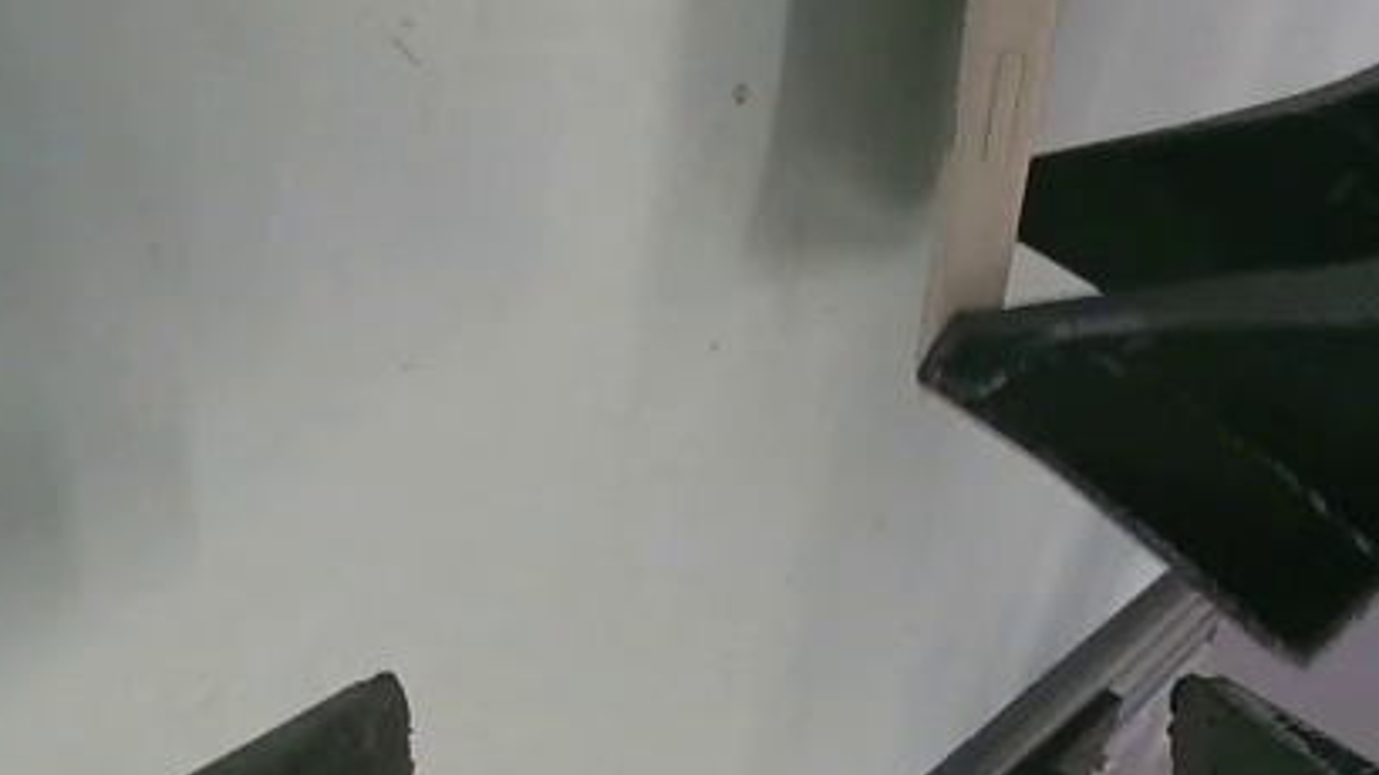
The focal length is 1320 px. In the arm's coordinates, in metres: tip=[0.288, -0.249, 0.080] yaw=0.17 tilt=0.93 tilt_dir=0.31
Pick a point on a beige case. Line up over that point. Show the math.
Beige case: pixel (992, 85)
Where the gripper would land: (362, 460)
Offset right in the picture: about 0.101 m
Offset up in the picture: about 0.026 m
Picture right, in the arm's axes = (cos(yaw), sin(yaw)) = (cos(0.17), sin(0.17)) = (0.986, 0.169)
Picture up, in the arm's axes = (-sin(yaw), cos(yaw)) = (-0.169, 0.986)
Move = offset right * picture right + offset up * picture up = 0.101 * (0.986, 0.169) + 0.026 * (-0.169, 0.986) = (0.095, 0.043) m
New position = tip + move = (0.288, -0.249) + (0.095, 0.043) = (0.383, -0.206) m
Length of the move = sqrt(0.095^2 + 0.043^2) = 0.104 m
Lined up already (within 0.02 m)? 0.104 >= 0.02, so no
